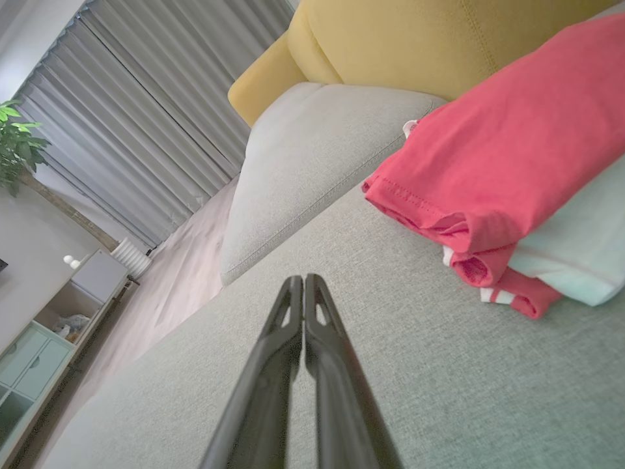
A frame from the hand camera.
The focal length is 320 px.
<question>How far is the TV cabinet at <45, 333> from where the picture was taken?</question>
<answer>6.3 ft</answer>
<question>Can you tell me whether the garment at <534, 157> or the spot at <258, 99> is closer to the camera?</question>
<answer>the garment at <534, 157></answer>
<question>I need to know which of the spot at <79, 299> and the spot at <377, 373> is farther from the camera.</question>
<answer>the spot at <79, 299></answer>
<question>Which lies at the greater depth: the spot at <556, 265> or the spot at <70, 109>?</question>
<answer>the spot at <70, 109></answer>
